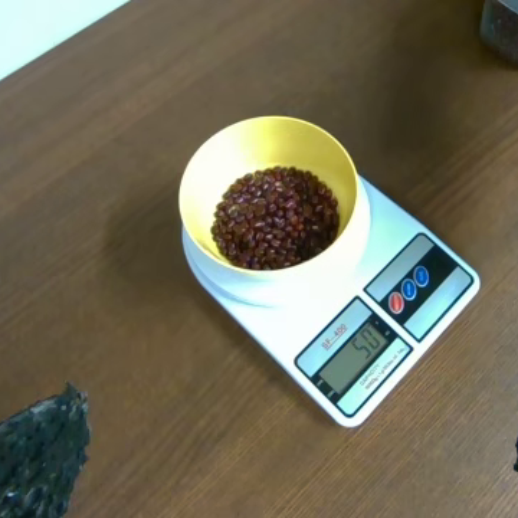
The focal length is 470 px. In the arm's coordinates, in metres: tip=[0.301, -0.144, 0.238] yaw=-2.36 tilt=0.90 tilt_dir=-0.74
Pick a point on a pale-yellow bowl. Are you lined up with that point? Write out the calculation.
Pale-yellow bowl: pixel (262, 143)
Spot straight below the gripper: (328, 463)
Error right in the picture ≈ -0.046 m
Error up in the picture ≈ 0.216 m
Picture right, in the arm's axes = (cos(yaw), sin(yaw)) = (cos(-2.36), sin(-2.36)) = (-0.710, -0.704)
Picture up, in the arm's axes = (-sin(yaw), cos(yaw)) = (0.704, -0.710)
Move = error right · picture right + error up · picture up = -0.046 · (-0.710, -0.704) + 0.216 · (0.704, -0.710) = (0.185, -0.121) m
New position = tip + move = (0.301, -0.144) + (0.185, -0.121) = (0.486, -0.265) m
Length of the move = √(0.185² + (-0.121)²) = 0.221 m
Lined up (within 0.02 m)? 0.221 ≥ 0.02, so no
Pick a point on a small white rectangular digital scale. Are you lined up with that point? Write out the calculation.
Small white rectangular digital scale: pixel (346, 340)
Spot straight below the gripper: (328, 463)
Error right in the picture ≈ 0.013 m
Error up in the picture ≈ 0.081 m
Picture right, in the arm's axes = (cos(yaw), sin(yaw)) = (cos(-2.36), sin(-2.36)) = (-0.710, -0.704)
Picture up, in the arm's axes = (-sin(yaw), cos(yaw)) = (0.704, -0.710)
Move = error right · picture right + error up · picture up = 0.013 · (-0.710, -0.704) + 0.081 · (0.704, -0.710) = (0.048, -0.067) m
New position = tip + move = (0.301, -0.144) + (0.048, -0.067) = (0.349, -0.211) m
Length of the move = √(0.048² + (-0.067)²) = 0.082 m
Lined up (within 0.02 m)? 0.082 ≥ 0.02, so no
